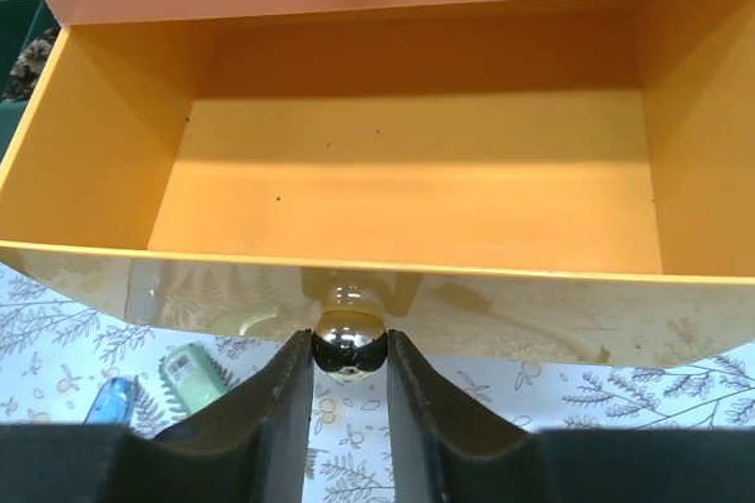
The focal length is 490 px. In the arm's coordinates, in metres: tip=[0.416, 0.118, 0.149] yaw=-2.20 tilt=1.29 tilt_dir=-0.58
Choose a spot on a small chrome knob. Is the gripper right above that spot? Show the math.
Small chrome knob: at (349, 338)
Where the gripper would land: (350, 343)
Gap right in the picture ≈ 0.003 m
Gap up in the picture ≈ -0.002 m
Picture right, in the arm's axes = (cos(yaw), sin(yaw)) = (cos(-2.20), sin(-2.20)) = (-0.589, -0.808)
Picture up, in the arm's axes = (-sin(yaw), cos(yaw)) = (0.808, -0.589)
Move = gap right × picture right + gap up × picture up = 0.003 × (-0.589, -0.808) + (-0.002) × (0.808, -0.589) = (-0.003, -0.001) m
New position = tip + move = (0.416, 0.118) + (-0.003, -0.001) = (0.413, 0.117) m
Length of the move = √((-0.003)² + (-0.001)²) = 0.003 m
Lined up (within 0.02 m)? 0.003 < 0.02, so yes
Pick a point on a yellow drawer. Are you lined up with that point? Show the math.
Yellow drawer: at (522, 174)
Where the gripper would land: (350, 343)
Gap right in the picture ≈ 0.064 m
Gap up in the picture ≈ 0.076 m
Picture right, in the arm's axes = (cos(yaw), sin(yaw)) = (cos(-2.20), sin(-2.20)) = (-0.589, -0.808)
Picture up, in the arm's axes = (-sin(yaw), cos(yaw)) = (0.808, -0.589)
Move = gap right × picture right + gap up × picture up = 0.064 × (-0.589, -0.808) + 0.076 × (0.808, -0.589) = (0.024, -0.096) m
New position = tip + move = (0.416, 0.118) + (0.024, -0.096) = (0.440, 0.022) m
Length of the move = √(0.024² + (-0.096)²) = 0.099 m
Lined up (within 0.02 m)? 0.099 ≥ 0.02, so no
